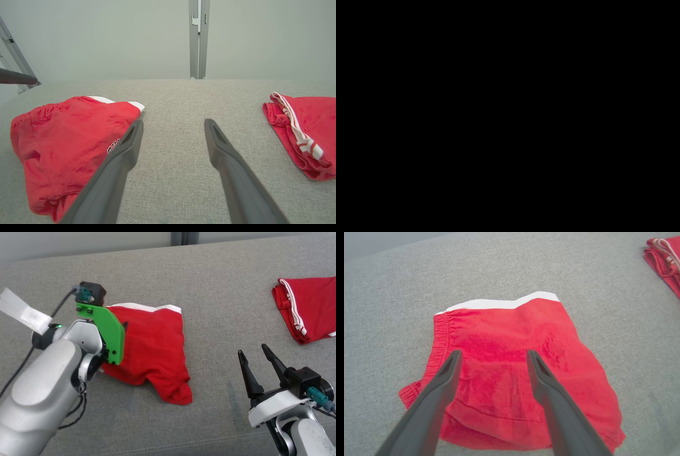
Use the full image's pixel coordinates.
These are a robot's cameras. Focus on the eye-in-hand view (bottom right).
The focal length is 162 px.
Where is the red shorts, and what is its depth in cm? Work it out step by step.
Location: (510, 331)
Edges: (511, 450), (515, 300)
Apparent size = √((515 − 511)² + (450 − 300)²) = 150 px
Real size ≈ 18.1 cm
Depth = focal length × real size / apparent size = 162 × 18.1 / 150 = 19.5 cm
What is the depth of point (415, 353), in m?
0.217
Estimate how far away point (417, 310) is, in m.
0.238
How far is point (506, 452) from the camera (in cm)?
19.1
